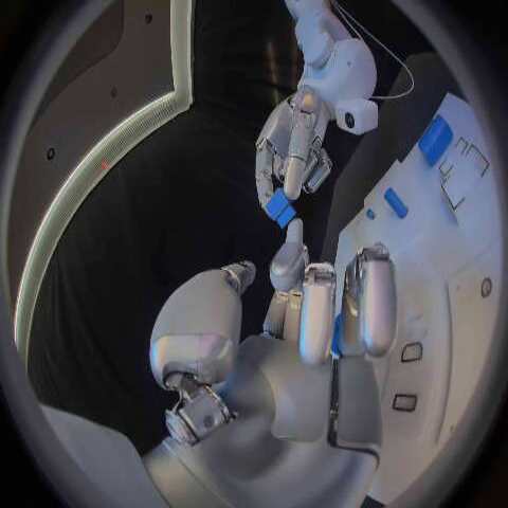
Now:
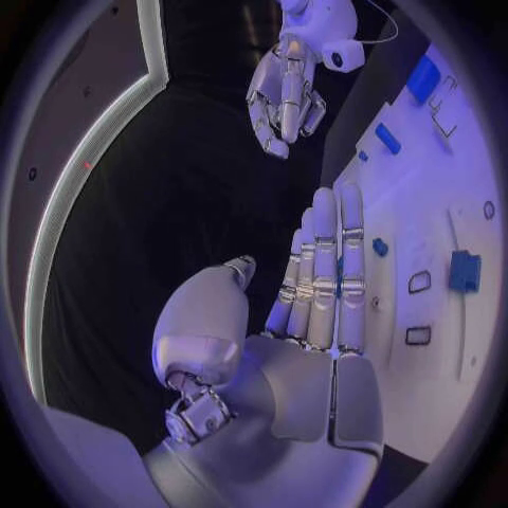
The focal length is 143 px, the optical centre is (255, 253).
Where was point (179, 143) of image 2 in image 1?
[195, 167]
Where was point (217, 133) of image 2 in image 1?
[232, 165]
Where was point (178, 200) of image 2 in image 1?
[187, 223]
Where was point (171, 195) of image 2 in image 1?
[181, 216]
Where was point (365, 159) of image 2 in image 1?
[372, 217]
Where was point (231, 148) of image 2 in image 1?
[243, 182]
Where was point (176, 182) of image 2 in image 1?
[187, 205]
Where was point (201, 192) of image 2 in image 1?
[210, 219]
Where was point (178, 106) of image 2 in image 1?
[198, 130]
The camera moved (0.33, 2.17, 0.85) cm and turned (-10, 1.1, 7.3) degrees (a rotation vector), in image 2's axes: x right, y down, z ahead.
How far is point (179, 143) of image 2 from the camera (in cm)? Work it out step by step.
Match in image 1: (195, 167)
Lens distortion: too large to triangulate
Depth by eye: about 77.8 cm
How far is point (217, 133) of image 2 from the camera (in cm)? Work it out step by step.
Match in image 1: (232, 165)
Lens distortion: too large to triangulate
Depth by eye: about 81.9 cm
